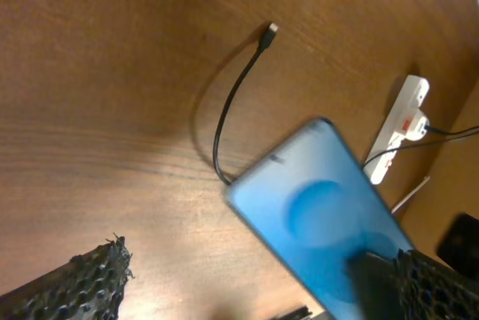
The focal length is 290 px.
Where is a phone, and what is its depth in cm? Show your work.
Position in the image: (305, 198)
Endpoints: (284, 263), (371, 184)
Apparent size = √((371 − 284)² + (263 − 184)²) = 118 px
True size ≈ 7.2 cm
Distance = focal length × true size / apparent size = 290 × 7.2 / 118 = 17.7 cm
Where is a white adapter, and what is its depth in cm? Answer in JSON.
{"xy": [405, 123], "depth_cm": 48.5}
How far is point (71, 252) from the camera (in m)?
0.248
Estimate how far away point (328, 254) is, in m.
0.184
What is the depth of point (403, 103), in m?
0.504
